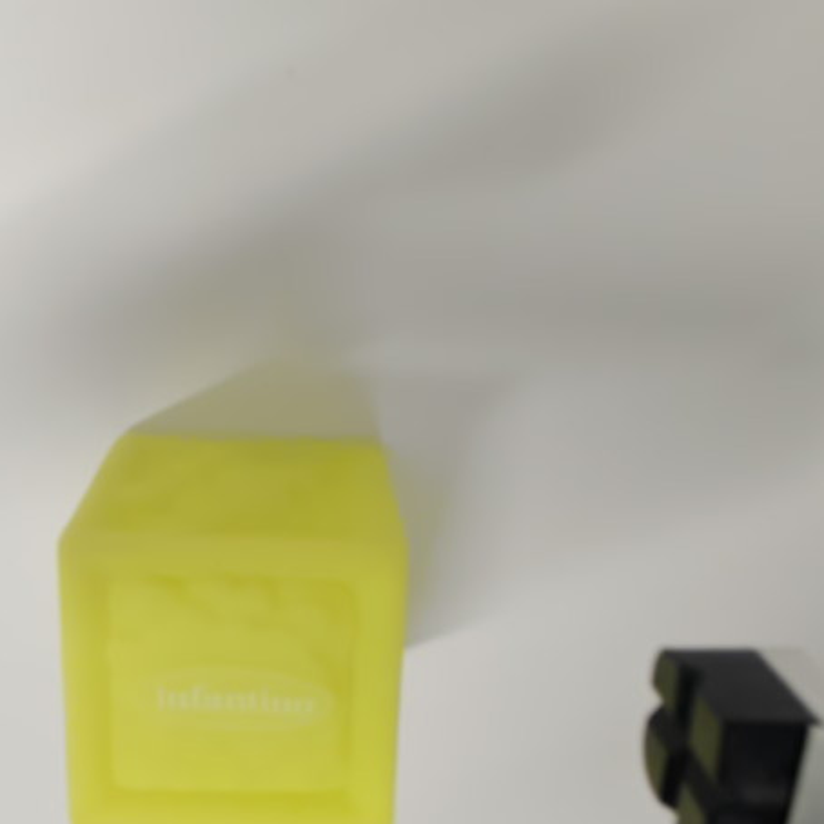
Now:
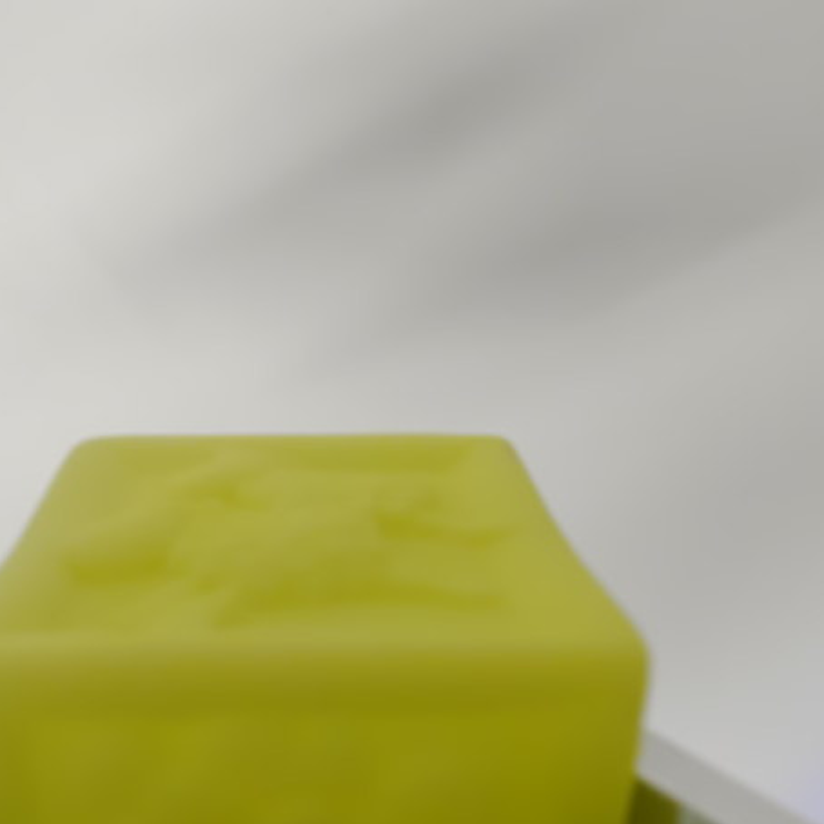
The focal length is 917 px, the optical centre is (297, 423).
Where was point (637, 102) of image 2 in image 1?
[800, 229]
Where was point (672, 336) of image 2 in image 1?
out of view
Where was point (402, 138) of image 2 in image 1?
[415, 273]
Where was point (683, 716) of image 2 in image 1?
out of view
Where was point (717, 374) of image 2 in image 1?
out of view
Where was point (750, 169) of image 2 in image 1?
out of view
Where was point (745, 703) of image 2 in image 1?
out of view
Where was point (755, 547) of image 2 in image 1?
out of view
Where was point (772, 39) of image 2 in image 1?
out of view
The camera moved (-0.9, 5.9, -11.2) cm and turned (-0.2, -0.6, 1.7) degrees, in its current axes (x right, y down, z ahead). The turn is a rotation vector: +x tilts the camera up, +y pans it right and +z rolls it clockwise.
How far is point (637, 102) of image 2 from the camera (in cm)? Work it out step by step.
Same point in image 1: (800, 229)
Lens distortion: small
Corrected for the turn = (800, 229) rotated by (0.2, 0.6, -1.7) degrees = (807, 209)
Shift in x = 807 - 637 = 170 px
Pixels from centre = 807 - 297 = 510 px
Depth = (focal length * move right - pixels from centre * move ahead) / shift = (917 * (-0.9) - 510 * (-11.2)) / 170 = (-825.3 - (-5712)) / 170 = 4886.7 / 170 = 28.7 cm
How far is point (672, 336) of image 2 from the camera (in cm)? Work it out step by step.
Same point in image 1: out of view, so can't triangulate
Depth by eye ~ 30.7 cm
